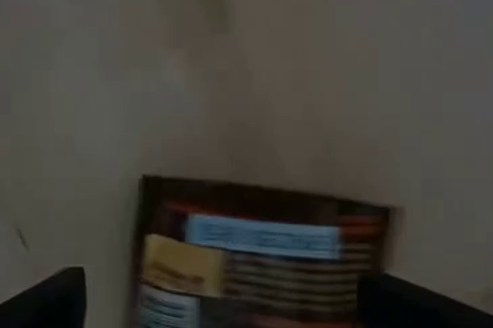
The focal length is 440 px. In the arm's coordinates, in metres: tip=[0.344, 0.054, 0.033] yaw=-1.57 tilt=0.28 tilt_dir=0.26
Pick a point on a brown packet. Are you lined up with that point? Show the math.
Brown packet: pixel (251, 320)
Where the gripper would land: (226, 259)
Offset right in the picture ≈ 0.009 m
Offset up in the picture ≈ -0.019 m
Picture right, in the arm's axes = (cos(yaw), sin(yaw)) = (cos(-1.57), sin(-1.57)) = (0.001, -1.000)
Picture up, in the arm's axes = (-sin(yaw), cos(yaw)) = (1.000, 0.001)
Move = offset right * picture right + offset up * picture up = 0.009 * (0.001, -1.000) + (-0.019) * (1.000, 0.001) = (-0.019, -0.009) m
Target = tip + move = (0.344, 0.054) + (-0.019, -0.009) = (0.325, 0.045) m
Distance to move = sqrt((-0.019)^2 + (-0.009)^2) = 0.021 m
Lined up (within 0.02 m)? 0.021 >= 0.02, so no
